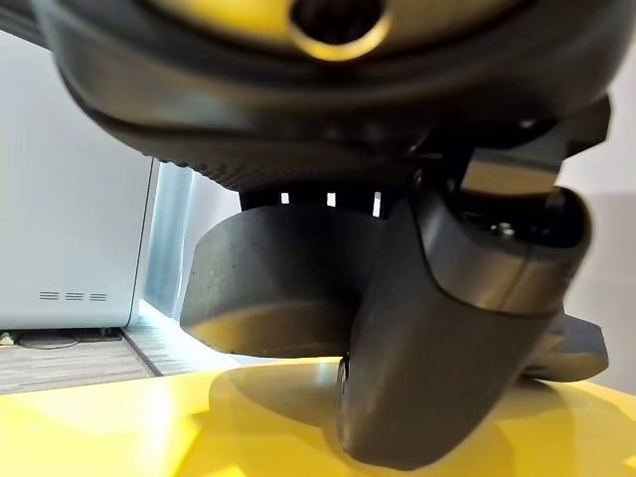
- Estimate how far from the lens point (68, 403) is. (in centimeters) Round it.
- about 10 cm
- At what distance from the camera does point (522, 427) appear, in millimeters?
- about 115 mm
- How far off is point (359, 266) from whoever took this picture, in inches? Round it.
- about 3 in
